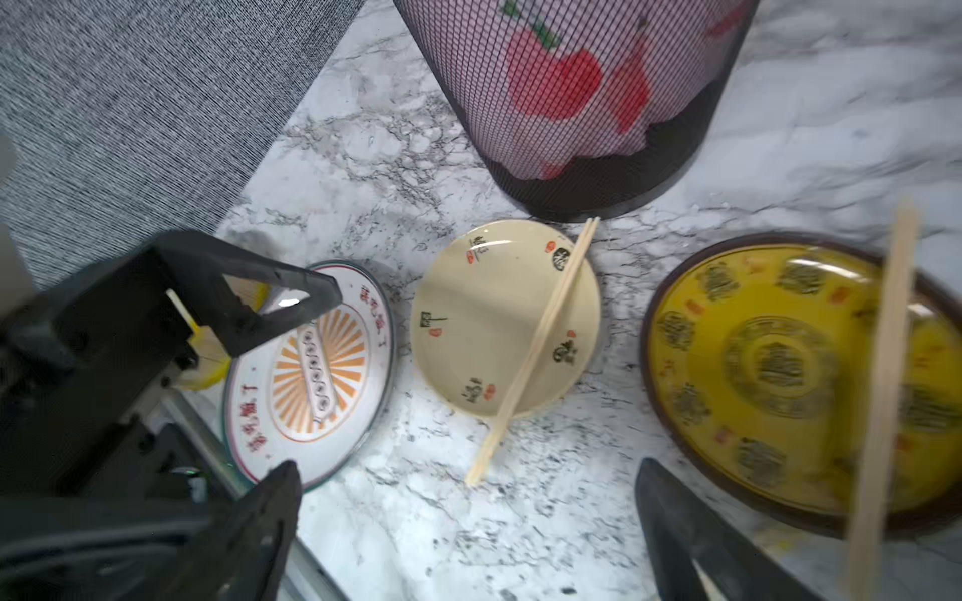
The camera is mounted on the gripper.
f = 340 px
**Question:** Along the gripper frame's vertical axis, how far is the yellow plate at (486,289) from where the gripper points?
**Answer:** Down by 4.2 centimetres

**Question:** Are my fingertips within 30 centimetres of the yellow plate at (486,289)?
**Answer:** Yes

